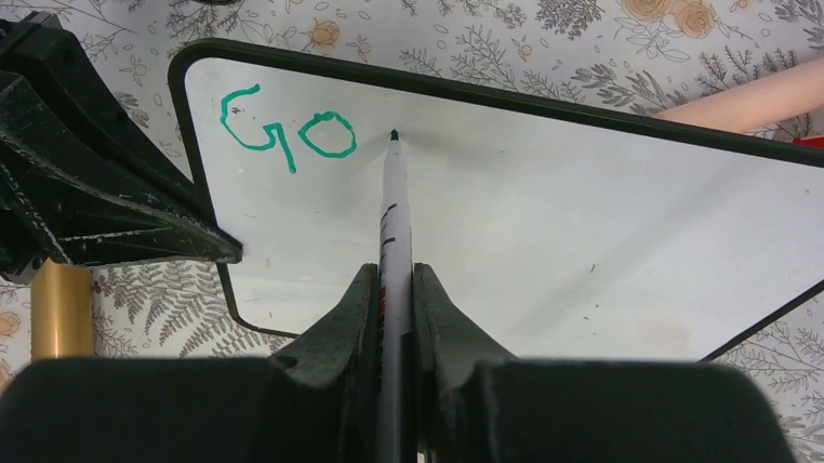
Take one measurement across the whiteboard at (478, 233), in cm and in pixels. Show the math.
True size ≈ 28.8 cm
Opposite edges: (207, 186), (802, 291)
Apparent size = √((802 - 207)² + (291 - 186)²) = 604 px
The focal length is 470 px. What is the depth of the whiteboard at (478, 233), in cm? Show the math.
Distance = focal length × true size / apparent size = 470 × 28.8 / 604 = 22.4 cm
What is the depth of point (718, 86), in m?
0.347
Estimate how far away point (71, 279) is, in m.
0.304
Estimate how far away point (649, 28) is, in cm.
34.4
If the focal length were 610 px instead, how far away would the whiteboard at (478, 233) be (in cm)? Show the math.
Distance = focal length × true size / apparent size = 610 × 28.8 / 604 = 29.1 cm
